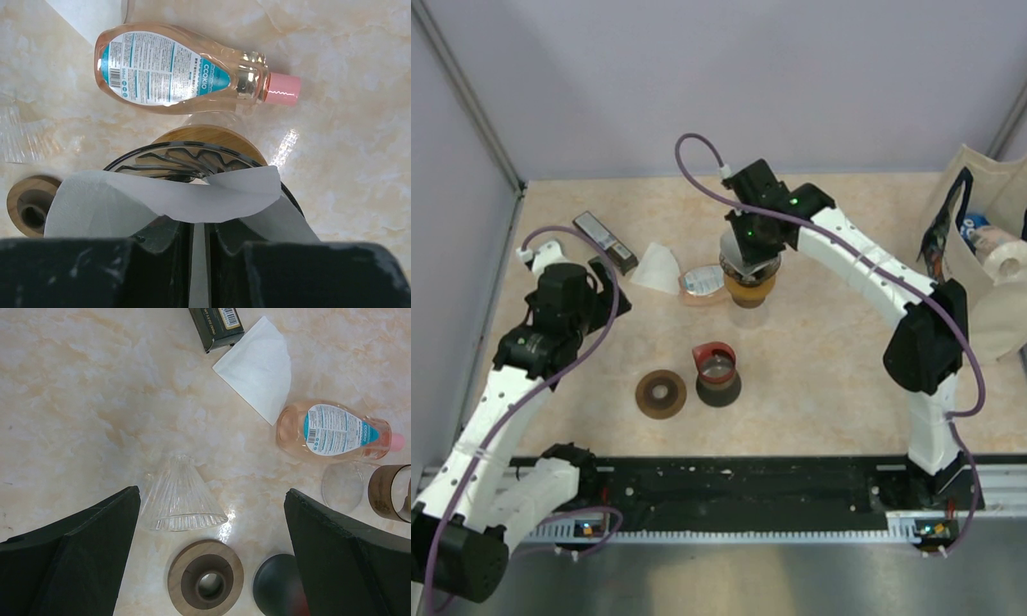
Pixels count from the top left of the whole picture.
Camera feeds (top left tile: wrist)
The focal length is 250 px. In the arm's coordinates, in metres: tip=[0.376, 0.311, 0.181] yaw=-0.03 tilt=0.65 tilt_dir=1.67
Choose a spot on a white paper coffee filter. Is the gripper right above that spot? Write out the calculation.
White paper coffee filter: pixel (193, 199)
Going straight down, the gripper lands at: (212, 142)
Error right in the image ≈ 0.003 m
Error up in the image ≈ 0.014 m (as if seen from straight overhead; perspective puts the point's pixel below the landing spot)
Image right, in the arm's axes = (cos(yaw), sin(yaw)) = (cos(-0.03), sin(-0.03)) = (1.000, -0.030)
Image up, in the arm's axes = (-sin(yaw), cos(yaw)) = (0.030, 1.000)
Move = error right × image right + error up × image up = 0.003 × (1.000, -0.030) + 0.014 × (0.030, 1.000) = (0.003, 0.014) m
New position = tip + move = (0.376, 0.311) + (0.003, 0.014) = (0.379, 0.325) m
Length of the move = √(0.003² + 0.014²) = 0.014 m
Lined up (within 0.02 m)? 0.014 < 0.02, so yes
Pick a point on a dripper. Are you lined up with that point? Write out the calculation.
Dripper: pixel (186, 157)
Going straight down, the gripper lands at: (212, 142)
Error right in the image ≈ -0.001 m
Error up in the image ≈ 0.029 m (as if seen from straight overhead; perspective puts the point's pixel below the landing spot)
Image right, in the arm's axes = (cos(yaw), sin(yaw)) = (cos(-0.03), sin(-0.03)) = (1.000, -0.030)
Image up, in the arm's axes = (-sin(yaw), cos(yaw)) = (0.030, 1.000)
Move = error right × image right + error up × image up = -0.001 × (1.000, -0.030) + 0.029 × (0.030, 1.000) = (0.000, 0.029) m
New position = tip + move = (0.376, 0.311) + (0.000, 0.029) = (0.376, 0.340) m
Length of the move = √(0.000² + 0.029²) = 0.029 m
Lined up (within 0.02 m)? 0.029 ≥ 0.02, so no
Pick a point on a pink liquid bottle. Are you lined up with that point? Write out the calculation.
Pink liquid bottle: pixel (173, 67)
Going straight down, the gripper lands at: (212, 142)
Error right in the image ≈ -0.035 m
Error up in the image ≈ 0.080 m
Image right, in the arm's axes = (cos(yaw), sin(yaw)) = (cos(-0.03), sin(-0.03)) = (1.000, -0.030)
Image up, in the arm's axes = (-sin(yaw), cos(yaw)) = (0.030, 1.000)
Move = error right × image right + error up × image up = -0.035 × (1.000, -0.030) + 0.080 × (0.030, 1.000) = (-0.033, 0.081) m
New position = tip + move = (0.376, 0.311) + (-0.033, 0.081) = (0.343, 0.392) m
Length of the move = √((-0.033)² + 0.081²) = 0.087 m
Lined up (within 0.02 m)? 0.087 ≥ 0.02, so no
